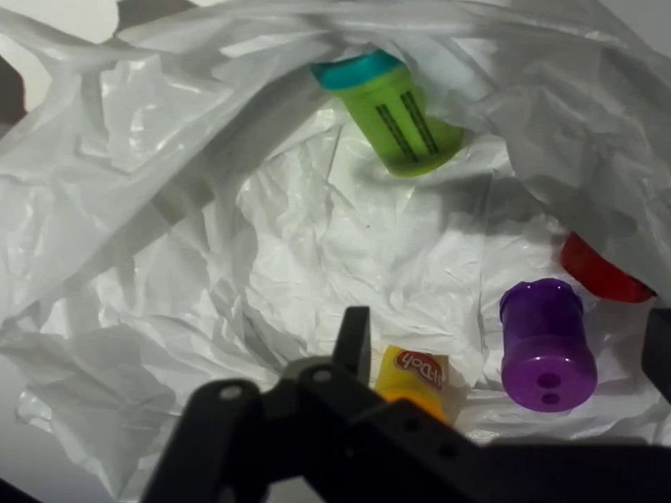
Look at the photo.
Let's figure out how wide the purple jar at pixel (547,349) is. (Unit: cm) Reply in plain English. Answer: The width across the purple jar at pixel (547,349) works out to 4.1 cm.
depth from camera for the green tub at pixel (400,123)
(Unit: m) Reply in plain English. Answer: Looking through the camera, the green tub at pixel (400,123) is about 0.197 m away.
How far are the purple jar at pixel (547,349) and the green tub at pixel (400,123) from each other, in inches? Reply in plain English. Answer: The distance of the purple jar at pixel (547,349) from the green tub at pixel (400,123) is about 5.0 in.
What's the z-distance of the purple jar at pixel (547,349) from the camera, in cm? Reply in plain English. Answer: The range from the camera to the purple jar at pixel (547,349) is 24.4 cm.
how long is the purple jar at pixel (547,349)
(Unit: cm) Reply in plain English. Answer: Measured end to end, the purple jar at pixel (547,349) is approximately 6.9 cm.
